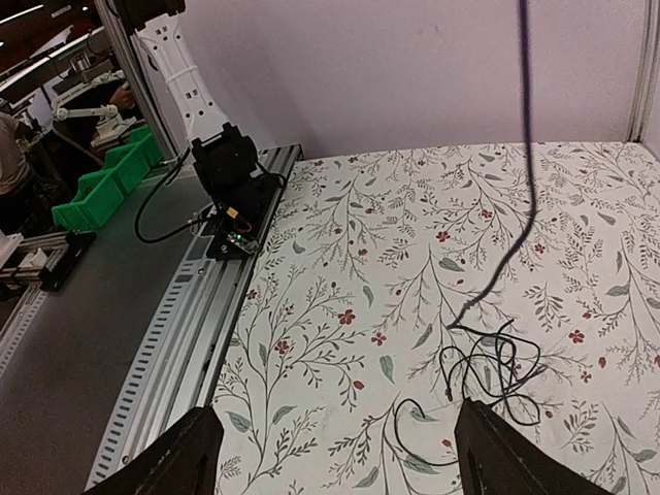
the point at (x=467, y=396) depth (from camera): 28.3 cm
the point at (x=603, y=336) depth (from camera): 27.9 cm
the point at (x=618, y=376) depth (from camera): 24.4 cm
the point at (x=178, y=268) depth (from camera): 49.8 cm
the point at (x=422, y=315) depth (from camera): 35.8 cm
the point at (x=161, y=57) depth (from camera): 37.9 cm
